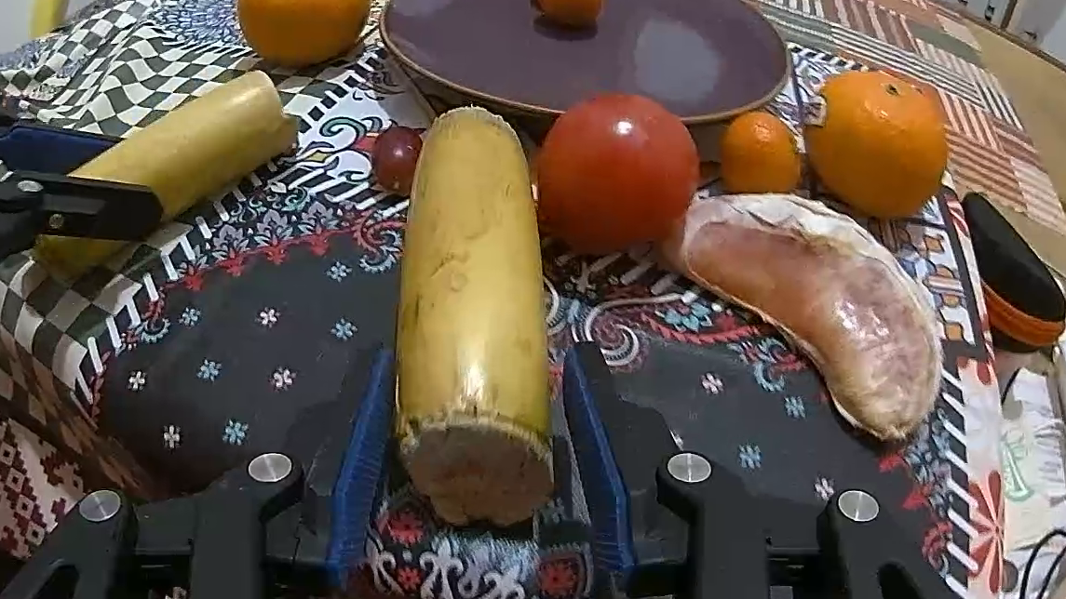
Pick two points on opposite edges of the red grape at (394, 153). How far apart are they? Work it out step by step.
Physical span ~ 2.4 cm
Edges: (385, 190), (401, 126)
Span in pixels = sqrt((401 - 385)**2 + (190 - 126)**2) = 66 px
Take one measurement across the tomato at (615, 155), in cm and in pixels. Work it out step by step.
Physical span ~ 4.5 cm
Edges: (608, 94), (626, 249)
Span in pixels = sqrt((626 - 608)**2 + (249 - 94)**2) = 156 px
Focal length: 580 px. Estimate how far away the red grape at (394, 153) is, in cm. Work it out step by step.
Distance from the camera = focal length * physical span / span in pixels = 580 * 2.4 / 66 = 21.1 cm
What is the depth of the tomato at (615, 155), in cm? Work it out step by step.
Distance from the camera = focal length * physical span / span in pixels = 580 * 4.5 / 156 = 16.7 cm
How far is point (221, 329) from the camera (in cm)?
15.8
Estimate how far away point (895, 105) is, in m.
0.167
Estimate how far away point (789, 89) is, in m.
0.260
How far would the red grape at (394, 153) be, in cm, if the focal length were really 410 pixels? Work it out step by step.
Distance from the camera = focal length * physical span / span in pixels = 410 * 2.4 / 66 = 14.9 cm
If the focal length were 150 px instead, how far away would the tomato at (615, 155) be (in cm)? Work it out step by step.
Distance from the camera = focal length * physical span / span in pixels = 150 * 4.5 / 156 = 4.3 cm
